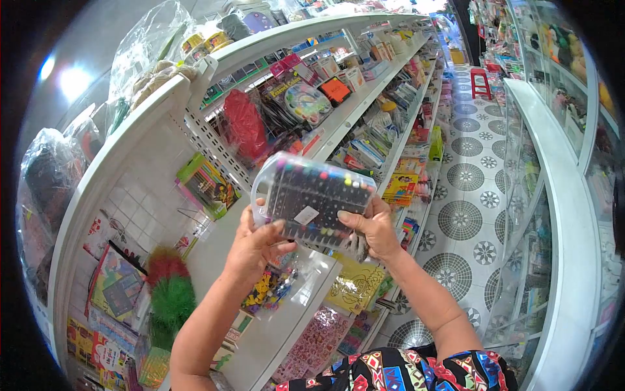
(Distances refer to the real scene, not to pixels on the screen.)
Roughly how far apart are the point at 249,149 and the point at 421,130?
1.452 m

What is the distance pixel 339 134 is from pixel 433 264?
1.186 metres

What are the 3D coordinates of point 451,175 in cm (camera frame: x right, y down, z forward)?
(127.5, -33.5, 166.9)

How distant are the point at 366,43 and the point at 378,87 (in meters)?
0.720

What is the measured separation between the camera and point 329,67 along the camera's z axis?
0.790 m

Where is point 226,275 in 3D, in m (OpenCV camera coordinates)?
(-0.131, 0.091, 0.240)

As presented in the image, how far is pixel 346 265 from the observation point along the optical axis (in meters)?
1.018

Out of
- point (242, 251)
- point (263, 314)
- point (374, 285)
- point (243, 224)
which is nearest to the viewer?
point (242, 251)

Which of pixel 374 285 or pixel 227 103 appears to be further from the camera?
pixel 374 285

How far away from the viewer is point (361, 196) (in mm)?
276

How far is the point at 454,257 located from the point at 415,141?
0.954 metres

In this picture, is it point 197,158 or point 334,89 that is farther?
point 334,89

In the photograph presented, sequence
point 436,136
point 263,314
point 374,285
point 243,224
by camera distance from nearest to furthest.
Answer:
point 243,224 → point 263,314 → point 374,285 → point 436,136

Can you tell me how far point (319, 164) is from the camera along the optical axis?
0.839ft

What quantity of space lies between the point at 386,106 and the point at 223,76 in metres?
0.784

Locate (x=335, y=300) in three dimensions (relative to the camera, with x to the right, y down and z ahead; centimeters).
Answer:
(6.4, 45.4, 92.2)

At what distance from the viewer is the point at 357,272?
3.136ft

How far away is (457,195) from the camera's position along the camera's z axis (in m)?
1.516

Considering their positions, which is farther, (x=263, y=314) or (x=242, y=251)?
(x=263, y=314)

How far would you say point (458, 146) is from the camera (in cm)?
186.1

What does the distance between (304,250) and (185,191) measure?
1.678ft

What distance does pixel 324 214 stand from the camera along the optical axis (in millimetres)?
298

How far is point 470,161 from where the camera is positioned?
1667 mm
